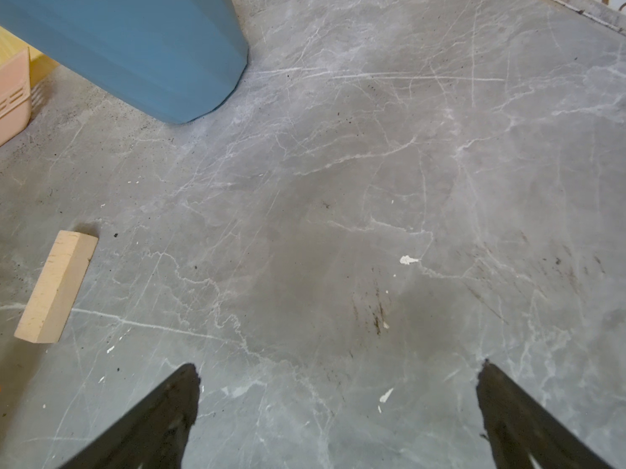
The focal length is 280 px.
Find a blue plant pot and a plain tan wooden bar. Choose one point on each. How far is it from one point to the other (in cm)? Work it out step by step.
Blue plant pot: pixel (139, 26), depth ≈ 16.5 cm
Plain tan wooden bar: pixel (46, 312), depth ≈ 20.3 cm
Gap in the image plane ≈ 19.1 cm
Depth gap = 20.3 - 16.5 = 3.8 cm
Total distance = sqrt(gap in the image plane^2 + depth gap^2) = sqrt(19.1^2 + 3.8^2) = 19.5 cm
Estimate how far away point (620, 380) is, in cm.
12.7
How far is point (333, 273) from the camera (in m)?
0.175
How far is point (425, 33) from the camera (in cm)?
21.6
